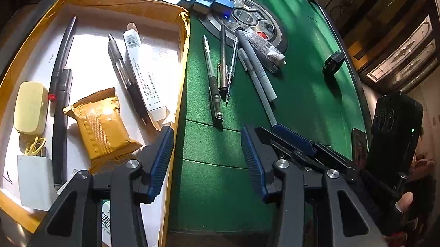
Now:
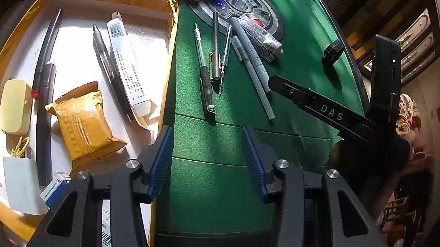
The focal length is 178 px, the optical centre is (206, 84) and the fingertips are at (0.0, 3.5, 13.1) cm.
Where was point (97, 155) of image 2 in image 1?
[114, 156]
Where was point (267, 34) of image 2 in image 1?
[271, 46]
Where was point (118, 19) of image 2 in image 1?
[134, 30]
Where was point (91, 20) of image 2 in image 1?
[105, 29]
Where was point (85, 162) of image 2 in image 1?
[101, 162]
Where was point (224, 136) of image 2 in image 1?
[230, 141]
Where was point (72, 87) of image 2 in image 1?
[90, 92]
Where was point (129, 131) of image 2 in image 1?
[143, 134]
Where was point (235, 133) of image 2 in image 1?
[240, 138]
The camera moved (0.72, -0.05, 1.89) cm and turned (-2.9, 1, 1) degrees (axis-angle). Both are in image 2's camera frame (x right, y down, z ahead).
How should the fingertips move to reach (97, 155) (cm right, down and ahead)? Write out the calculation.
Match in image 1: (114, 156)
Lens distortion: too large to triangulate
Depth by eye ≈ 12.6 cm
Right of the camera ≈ -9.6 cm
Down from the camera ≈ 6.3 cm
Offset = (right, down, depth) − fingertips = (-9.6, 6.3, 12.6) − (0.0, 3.5, 13.1) = (-9.6, 2.8, -0.5) cm
Would the fingertips close on that exact spot? no
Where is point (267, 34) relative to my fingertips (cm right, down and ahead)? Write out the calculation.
Match in image 1: (271, 46)
Lens distortion: small
Without the rotation = (271, 46) rotated by (2.9, -1, -1) degrees = (268, 36)
Disparity in y = 36 − 34 = 2 px, too small to triangulate
Depth by eye ≈ 29.9 cm
Right of the camera ≈ 11.0 cm
Down from the camera ≈ -9.0 cm
Offset = (right, down, depth) − fingertips = (11.0, -9.0, 29.9) − (0.0, 3.5, 13.1) = (11.0, -12.5, 16.8) cm
Would the fingertips close on that exact spot? no
